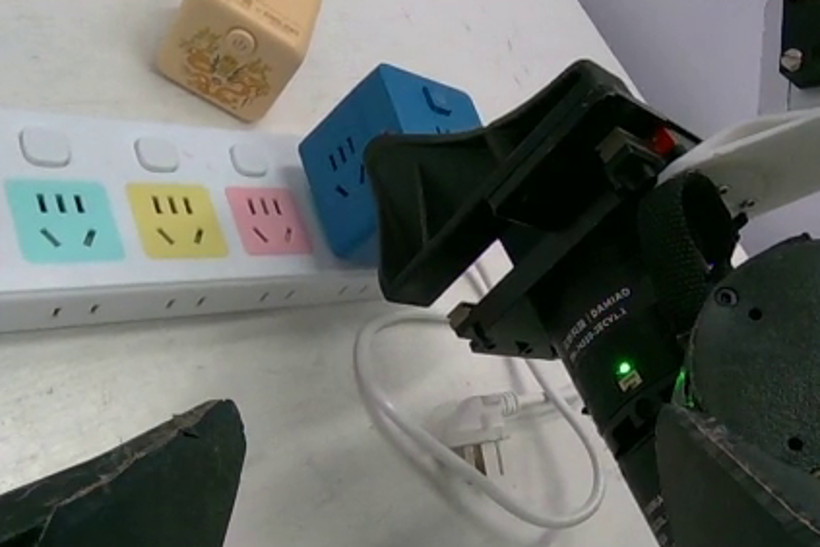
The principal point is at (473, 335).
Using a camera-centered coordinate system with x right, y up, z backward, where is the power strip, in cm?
(-15.7, 3.9, -25.7)

